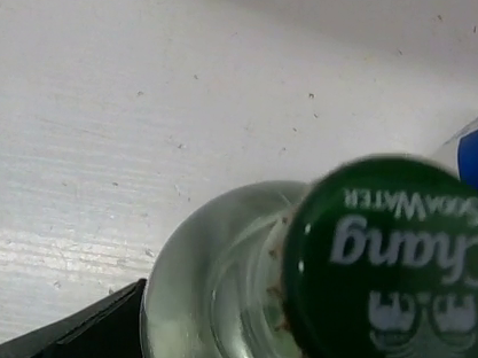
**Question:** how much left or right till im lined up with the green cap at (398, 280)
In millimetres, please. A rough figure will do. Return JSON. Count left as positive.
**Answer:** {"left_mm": -20}

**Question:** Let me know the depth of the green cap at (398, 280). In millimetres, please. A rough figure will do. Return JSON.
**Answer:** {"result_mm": 53}

